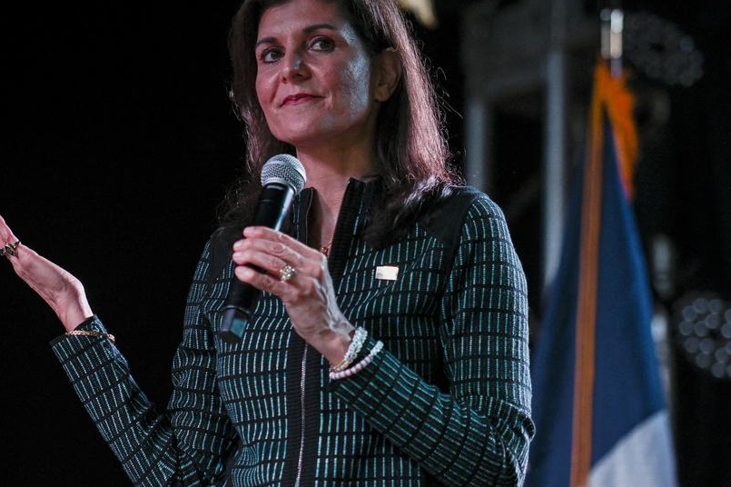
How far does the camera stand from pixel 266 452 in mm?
3019

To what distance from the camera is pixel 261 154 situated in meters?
3.57

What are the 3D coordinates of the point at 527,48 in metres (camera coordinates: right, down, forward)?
(0.52, -0.62, 8.51)

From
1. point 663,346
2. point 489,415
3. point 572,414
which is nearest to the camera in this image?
point 489,415

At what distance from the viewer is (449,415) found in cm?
277

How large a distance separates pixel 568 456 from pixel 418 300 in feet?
13.7

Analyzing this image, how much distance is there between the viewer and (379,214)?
10.4ft

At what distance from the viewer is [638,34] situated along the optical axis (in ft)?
26.7

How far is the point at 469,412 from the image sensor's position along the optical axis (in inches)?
111

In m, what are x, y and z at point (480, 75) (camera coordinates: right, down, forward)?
(0.38, -0.55, 8.78)

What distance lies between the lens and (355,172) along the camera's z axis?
10.9 ft

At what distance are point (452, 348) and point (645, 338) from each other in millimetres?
4229

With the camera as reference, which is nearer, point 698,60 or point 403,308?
point 403,308

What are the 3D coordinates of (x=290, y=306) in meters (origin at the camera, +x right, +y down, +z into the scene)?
(-0.07, 0.06, 2.63)

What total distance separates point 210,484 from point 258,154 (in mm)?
495

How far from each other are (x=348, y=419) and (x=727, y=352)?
5.51m

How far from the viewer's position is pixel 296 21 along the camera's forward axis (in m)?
3.34

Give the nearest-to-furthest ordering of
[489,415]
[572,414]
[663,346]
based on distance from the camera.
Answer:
[489,415] < [572,414] < [663,346]

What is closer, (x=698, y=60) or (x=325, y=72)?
(x=325, y=72)

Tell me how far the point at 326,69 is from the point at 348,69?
4 centimetres

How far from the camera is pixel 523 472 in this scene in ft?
9.63

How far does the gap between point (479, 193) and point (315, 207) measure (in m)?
0.21

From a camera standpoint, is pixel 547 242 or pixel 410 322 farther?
pixel 547 242
